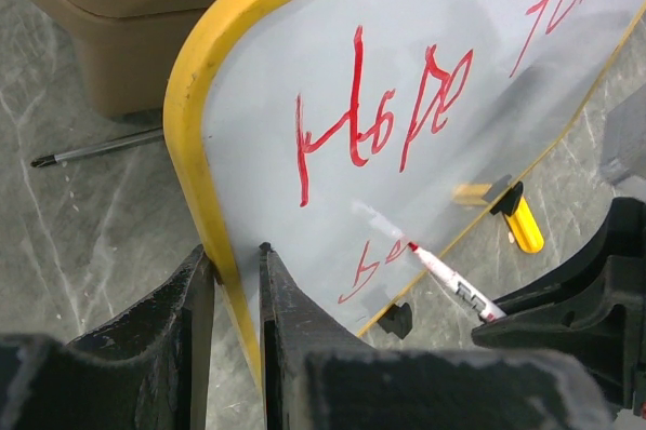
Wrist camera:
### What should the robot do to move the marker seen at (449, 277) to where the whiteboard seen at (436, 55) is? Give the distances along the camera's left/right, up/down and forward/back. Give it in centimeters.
Left: 5.5cm, up: 8.7cm, back: 12.5cm

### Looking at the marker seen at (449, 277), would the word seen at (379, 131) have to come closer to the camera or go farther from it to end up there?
Farther

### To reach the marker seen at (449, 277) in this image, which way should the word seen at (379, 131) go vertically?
Down

